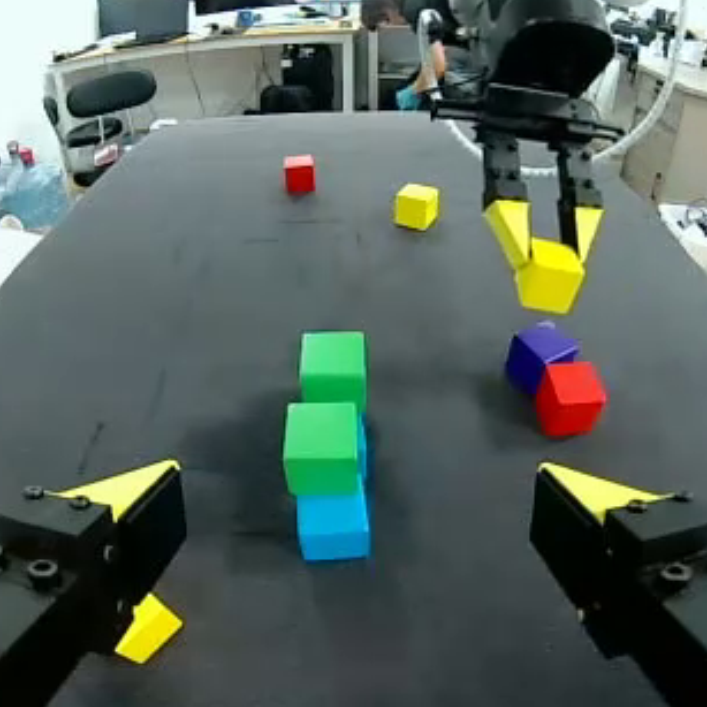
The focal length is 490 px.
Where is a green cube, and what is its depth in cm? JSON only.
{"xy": [321, 434], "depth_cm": 19.2}
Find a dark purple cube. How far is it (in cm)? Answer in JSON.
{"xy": [542, 346], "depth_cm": 27.2}
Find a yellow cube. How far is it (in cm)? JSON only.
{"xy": [417, 203], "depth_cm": 42.7}
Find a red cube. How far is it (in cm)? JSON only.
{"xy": [572, 392], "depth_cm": 24.3}
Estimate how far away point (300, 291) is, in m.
0.368
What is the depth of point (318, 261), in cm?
40.2
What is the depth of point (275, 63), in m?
2.513
